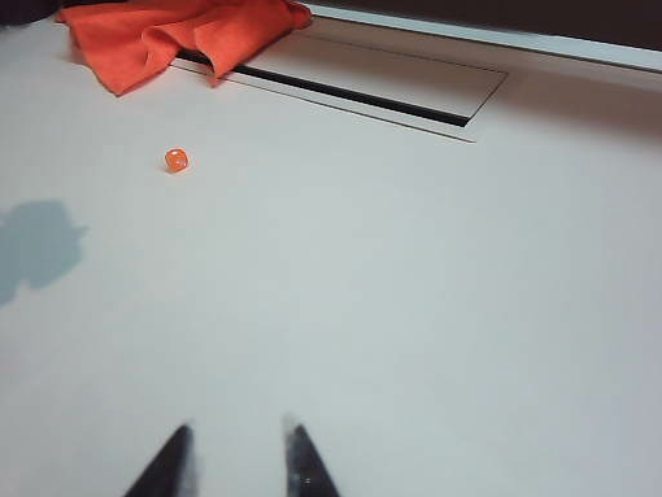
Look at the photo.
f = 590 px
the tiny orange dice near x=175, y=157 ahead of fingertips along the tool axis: 30.3 centimetres
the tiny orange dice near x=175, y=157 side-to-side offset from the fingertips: 8.2 centimetres left
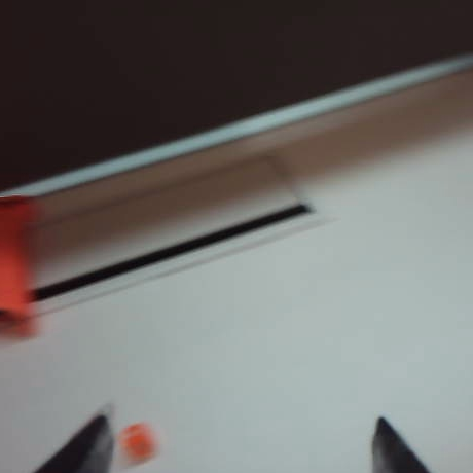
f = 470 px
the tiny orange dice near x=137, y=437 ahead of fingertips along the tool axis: 9.5 centimetres
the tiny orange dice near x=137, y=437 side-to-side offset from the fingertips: 6.5 centimetres left
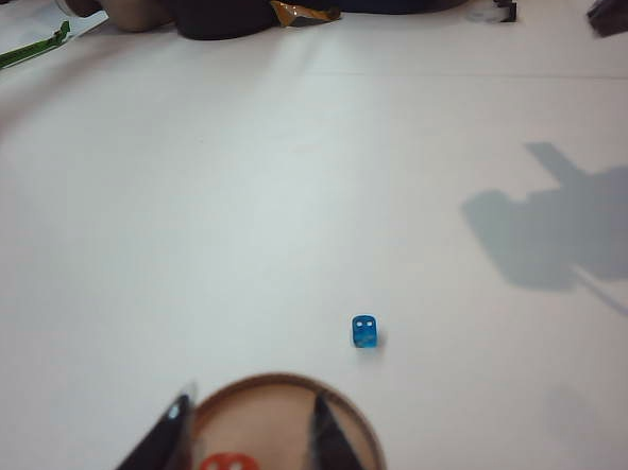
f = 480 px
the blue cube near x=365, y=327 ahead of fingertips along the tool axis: 11.6 centimetres
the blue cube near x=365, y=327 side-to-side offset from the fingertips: 4.1 centimetres right
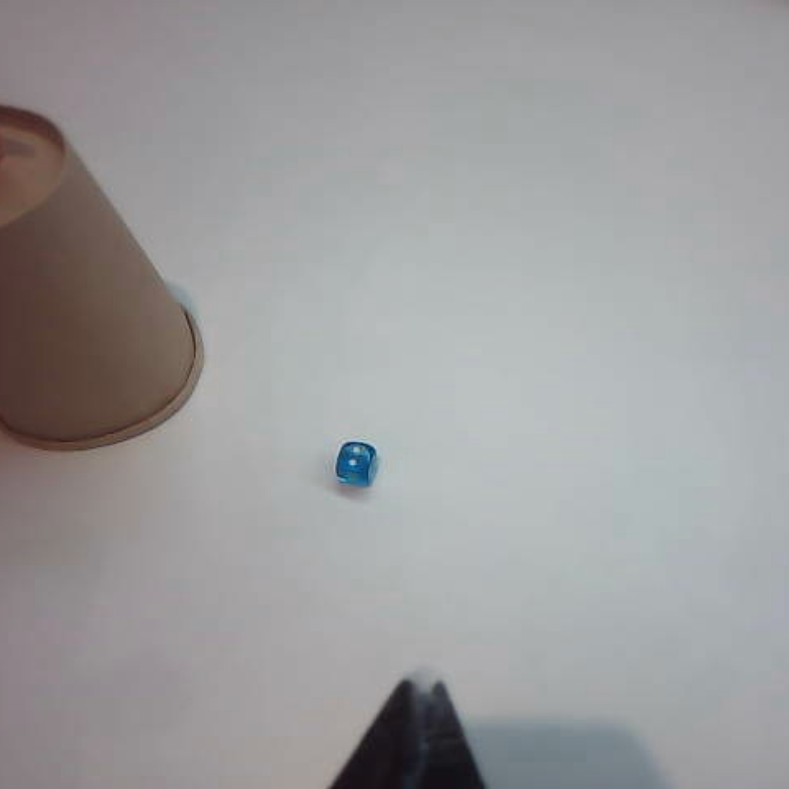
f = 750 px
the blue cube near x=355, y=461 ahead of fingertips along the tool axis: 13.9 centimetres
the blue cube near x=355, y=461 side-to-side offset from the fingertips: 4.0 centimetres left
